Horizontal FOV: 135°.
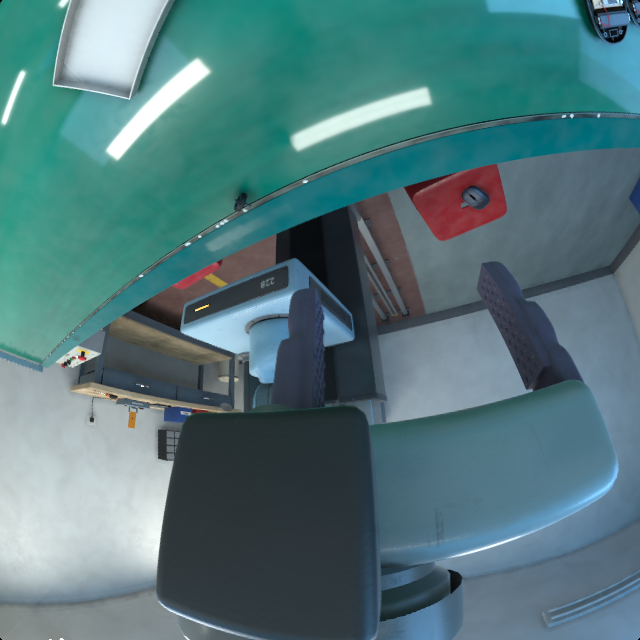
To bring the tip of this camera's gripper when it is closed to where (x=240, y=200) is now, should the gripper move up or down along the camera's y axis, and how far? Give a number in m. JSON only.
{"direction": "up", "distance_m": 0.120}

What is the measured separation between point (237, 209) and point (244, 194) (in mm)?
18

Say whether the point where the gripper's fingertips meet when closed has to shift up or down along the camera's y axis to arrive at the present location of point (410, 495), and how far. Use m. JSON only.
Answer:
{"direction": "down", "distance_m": 0.042}

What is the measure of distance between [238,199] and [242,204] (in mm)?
12

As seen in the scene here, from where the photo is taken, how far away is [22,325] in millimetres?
502

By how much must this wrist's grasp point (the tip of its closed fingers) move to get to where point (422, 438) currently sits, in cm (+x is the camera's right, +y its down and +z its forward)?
(2.0, 3.3, -6.9)

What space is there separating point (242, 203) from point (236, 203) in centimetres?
1.9

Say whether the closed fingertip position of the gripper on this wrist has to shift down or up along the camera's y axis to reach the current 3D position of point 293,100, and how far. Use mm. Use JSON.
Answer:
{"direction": "up", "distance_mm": 182}

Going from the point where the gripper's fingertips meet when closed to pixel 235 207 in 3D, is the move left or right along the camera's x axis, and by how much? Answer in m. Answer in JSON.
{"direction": "left", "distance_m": 0.094}

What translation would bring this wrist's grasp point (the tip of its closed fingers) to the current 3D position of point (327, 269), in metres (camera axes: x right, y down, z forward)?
(0.022, -0.143, 0.689)

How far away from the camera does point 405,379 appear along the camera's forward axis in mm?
2442

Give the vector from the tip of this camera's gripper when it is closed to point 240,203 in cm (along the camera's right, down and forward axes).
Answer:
(-8.7, -11.7, 14.8)

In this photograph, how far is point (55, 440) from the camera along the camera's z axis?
4.017 feet

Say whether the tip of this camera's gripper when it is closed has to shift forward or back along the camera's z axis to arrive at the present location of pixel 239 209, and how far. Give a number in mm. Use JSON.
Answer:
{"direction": "forward", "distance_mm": 154}

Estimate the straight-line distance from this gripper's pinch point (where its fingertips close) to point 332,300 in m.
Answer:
0.477

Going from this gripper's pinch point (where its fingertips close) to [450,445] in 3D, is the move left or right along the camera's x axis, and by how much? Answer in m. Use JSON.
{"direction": "right", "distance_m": 0.026}

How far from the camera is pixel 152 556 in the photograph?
1.507 metres

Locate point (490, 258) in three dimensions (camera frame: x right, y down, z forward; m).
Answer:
(1.245, -0.449, 1.680)

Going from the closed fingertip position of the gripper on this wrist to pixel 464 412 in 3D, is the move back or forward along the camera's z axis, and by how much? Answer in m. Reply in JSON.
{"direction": "back", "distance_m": 0.066}

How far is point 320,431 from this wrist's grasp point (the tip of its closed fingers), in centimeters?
8.7
